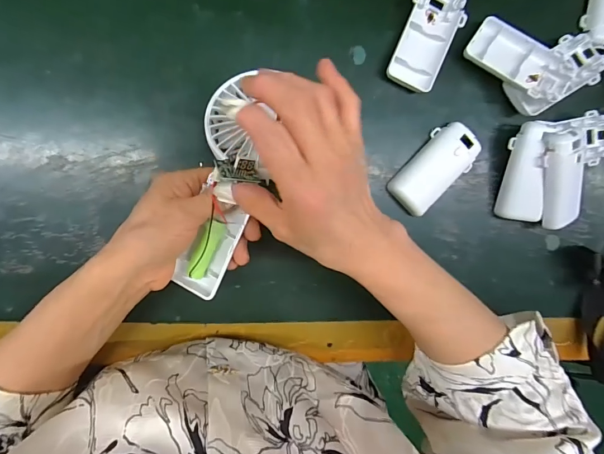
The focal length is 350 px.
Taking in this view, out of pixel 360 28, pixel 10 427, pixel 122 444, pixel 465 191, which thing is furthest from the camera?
pixel 465 191

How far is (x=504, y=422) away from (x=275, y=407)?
0.519 ft

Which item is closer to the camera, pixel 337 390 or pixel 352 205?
pixel 352 205

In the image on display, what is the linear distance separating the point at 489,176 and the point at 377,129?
12.8 cm

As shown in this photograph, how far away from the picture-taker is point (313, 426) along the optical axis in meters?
0.239

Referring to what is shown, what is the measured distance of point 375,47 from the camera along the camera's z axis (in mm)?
330

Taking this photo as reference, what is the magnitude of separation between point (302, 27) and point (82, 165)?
0.752 ft

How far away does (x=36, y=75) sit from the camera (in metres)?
0.268

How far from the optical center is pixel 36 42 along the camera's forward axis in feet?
0.868

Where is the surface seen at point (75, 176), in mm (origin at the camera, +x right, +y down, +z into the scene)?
(-195, -44, 282)

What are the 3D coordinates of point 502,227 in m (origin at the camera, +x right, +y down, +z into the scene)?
(0.201, -0.002, 0.391)

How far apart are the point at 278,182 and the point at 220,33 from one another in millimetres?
181

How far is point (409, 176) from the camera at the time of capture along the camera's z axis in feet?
1.146

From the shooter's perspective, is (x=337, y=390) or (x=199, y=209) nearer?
(x=199, y=209)

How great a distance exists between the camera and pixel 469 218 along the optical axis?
377 millimetres

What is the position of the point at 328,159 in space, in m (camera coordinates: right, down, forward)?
(0.014, -0.038, 0.199)

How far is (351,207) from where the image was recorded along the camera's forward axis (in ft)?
0.699

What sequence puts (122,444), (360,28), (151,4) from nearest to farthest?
(122,444), (151,4), (360,28)

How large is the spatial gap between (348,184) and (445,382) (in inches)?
7.03

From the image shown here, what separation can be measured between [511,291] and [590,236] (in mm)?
104

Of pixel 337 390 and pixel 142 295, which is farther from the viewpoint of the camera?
pixel 337 390

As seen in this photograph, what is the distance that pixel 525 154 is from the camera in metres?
0.360

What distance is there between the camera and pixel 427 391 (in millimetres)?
316
